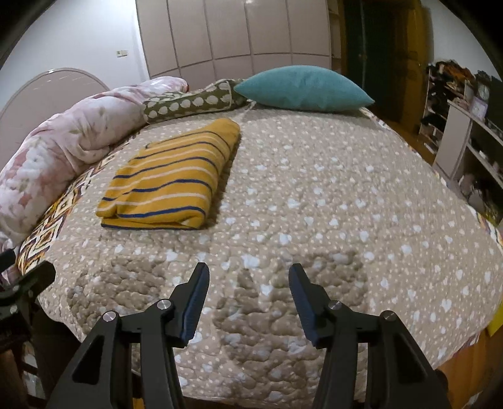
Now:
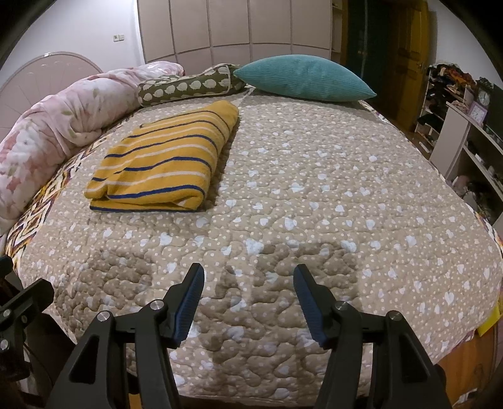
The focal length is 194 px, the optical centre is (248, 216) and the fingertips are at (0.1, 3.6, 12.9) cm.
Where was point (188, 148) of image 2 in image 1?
[189, 170]
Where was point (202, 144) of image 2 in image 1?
[202, 166]
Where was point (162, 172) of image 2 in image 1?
[167, 193]
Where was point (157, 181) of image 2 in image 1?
[162, 202]
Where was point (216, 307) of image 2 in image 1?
[215, 316]
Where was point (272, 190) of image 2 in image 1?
[269, 207]
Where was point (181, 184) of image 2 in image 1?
[184, 205]
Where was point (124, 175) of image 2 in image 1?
[131, 196]
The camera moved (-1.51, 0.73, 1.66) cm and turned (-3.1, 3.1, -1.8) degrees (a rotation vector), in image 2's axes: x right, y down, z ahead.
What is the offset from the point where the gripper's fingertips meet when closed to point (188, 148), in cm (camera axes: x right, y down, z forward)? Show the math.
Match in image 1: (189, 170)
Lens distortion: too large to triangulate
Estimated depth ≈ 22.0 cm
Right of the camera ≈ -7.4 cm
Down from the camera ≈ -8.4 cm
Offset = (right, down, depth) − fingertips = (-7.4, -8.4, 22.0) − (0.1, 3.6, 12.9) = (-7.5, -12.0, 9.1) cm
If I closed now, would that point be between the fingertips? no
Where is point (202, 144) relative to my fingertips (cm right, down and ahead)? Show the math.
Match in image 1: (202, 166)
Lens distortion: too large to triangulate
Estimated depth ≈ 22.7 cm
Right of the camera ≈ -5.8 cm
Down from the camera ≈ -9.0 cm
Offset = (right, down, depth) − fingertips = (-5.8, -9.0, 22.7) − (0.1, 3.6, 12.9) = (-5.9, -12.6, 9.8) cm
If I closed now, would that point be between the fingertips? no
